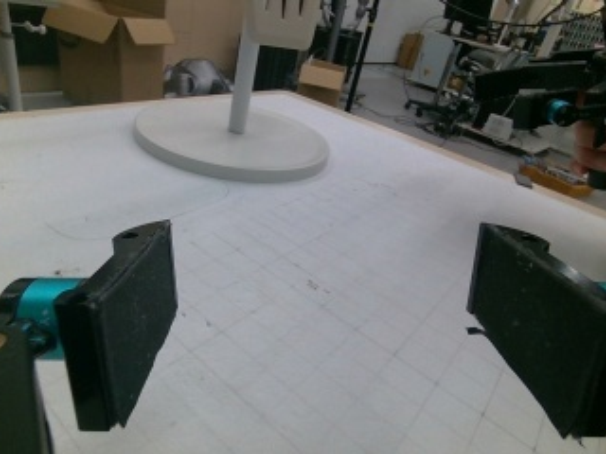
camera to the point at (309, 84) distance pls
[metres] It's 2.688 m away.
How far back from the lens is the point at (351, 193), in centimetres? Roughly 39.2 cm.
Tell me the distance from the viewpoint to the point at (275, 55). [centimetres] Maybe 290.7 cm.
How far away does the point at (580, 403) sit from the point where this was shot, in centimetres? It's 6.8 cm away.
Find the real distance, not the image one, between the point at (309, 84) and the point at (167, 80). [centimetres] The distance is about 90.1 cm.
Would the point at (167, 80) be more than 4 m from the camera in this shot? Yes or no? No.
